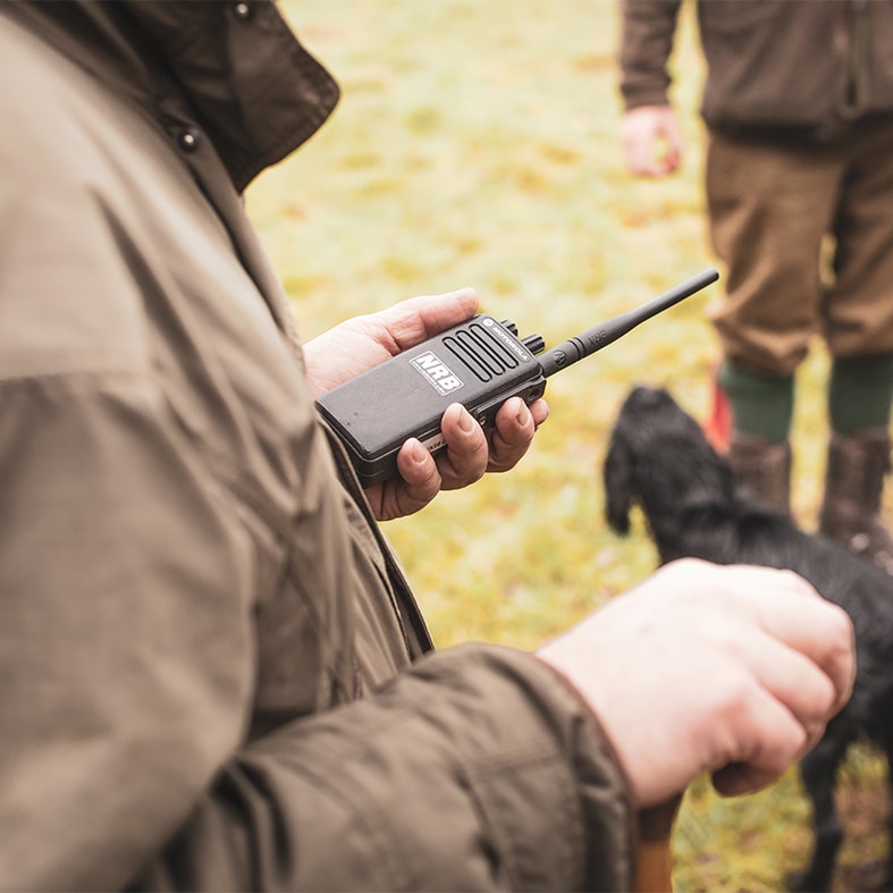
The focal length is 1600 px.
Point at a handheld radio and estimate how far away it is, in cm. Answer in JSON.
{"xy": [463, 379], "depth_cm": 93.8}
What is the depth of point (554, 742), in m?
0.724
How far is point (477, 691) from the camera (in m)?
0.733
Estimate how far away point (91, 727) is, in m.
0.672
